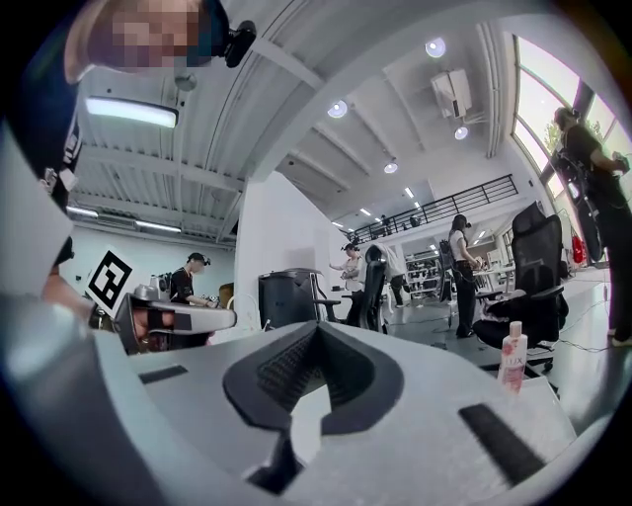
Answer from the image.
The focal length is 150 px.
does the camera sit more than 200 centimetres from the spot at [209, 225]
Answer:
yep
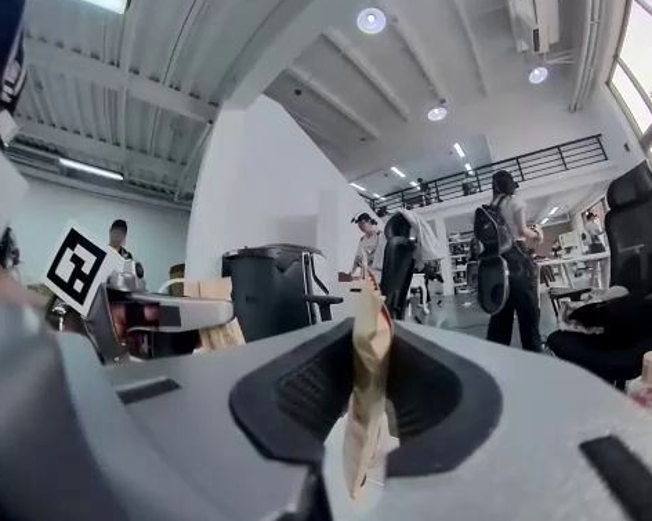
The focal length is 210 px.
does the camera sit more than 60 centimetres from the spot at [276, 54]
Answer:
yep
